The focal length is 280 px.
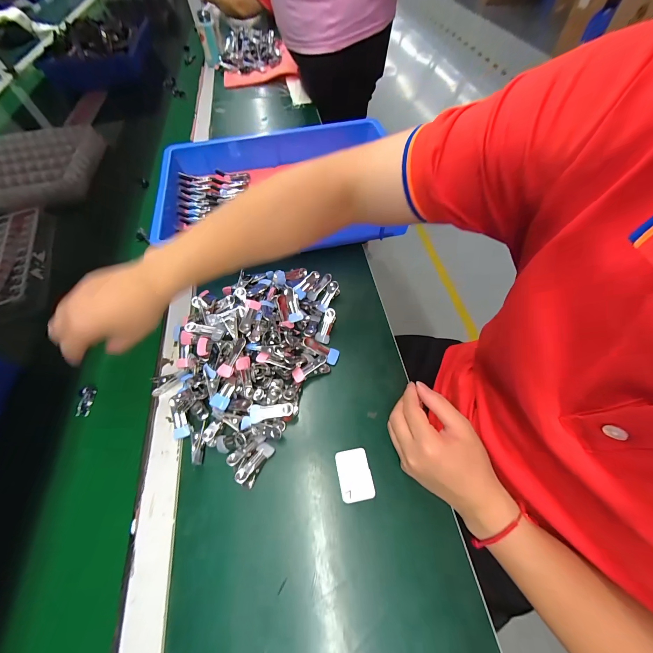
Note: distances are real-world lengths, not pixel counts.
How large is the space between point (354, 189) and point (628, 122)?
193 millimetres

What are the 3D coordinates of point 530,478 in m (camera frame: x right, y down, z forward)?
(0.215, 0.160, 0.294)

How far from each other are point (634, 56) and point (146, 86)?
122.2cm

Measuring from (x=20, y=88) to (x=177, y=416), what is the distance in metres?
1.422

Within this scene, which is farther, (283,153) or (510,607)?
(283,153)

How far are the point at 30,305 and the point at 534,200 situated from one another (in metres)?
0.692

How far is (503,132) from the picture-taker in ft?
0.653

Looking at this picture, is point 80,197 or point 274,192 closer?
point 274,192

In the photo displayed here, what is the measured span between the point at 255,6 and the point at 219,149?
38.94 inches

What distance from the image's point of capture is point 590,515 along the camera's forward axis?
0.243 meters

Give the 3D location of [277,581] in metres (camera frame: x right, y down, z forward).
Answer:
(-0.049, 0.253, 0.277)

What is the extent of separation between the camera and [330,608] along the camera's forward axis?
0.876 feet

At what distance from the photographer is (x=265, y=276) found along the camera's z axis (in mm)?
456

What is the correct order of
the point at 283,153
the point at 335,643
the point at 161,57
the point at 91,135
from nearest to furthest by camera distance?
the point at 335,643 → the point at 283,153 → the point at 91,135 → the point at 161,57

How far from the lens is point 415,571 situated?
0.281 metres

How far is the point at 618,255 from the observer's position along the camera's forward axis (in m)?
0.178

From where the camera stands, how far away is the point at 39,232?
52.2cm

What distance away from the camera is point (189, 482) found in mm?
322

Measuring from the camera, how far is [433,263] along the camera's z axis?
0.830 metres

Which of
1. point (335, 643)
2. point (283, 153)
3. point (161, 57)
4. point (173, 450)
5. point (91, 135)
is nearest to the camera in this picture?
point (335, 643)

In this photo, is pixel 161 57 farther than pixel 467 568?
Yes

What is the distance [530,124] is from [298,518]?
40.2cm

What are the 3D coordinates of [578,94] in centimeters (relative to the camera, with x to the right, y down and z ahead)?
(15.3, -14.1, 17.0)
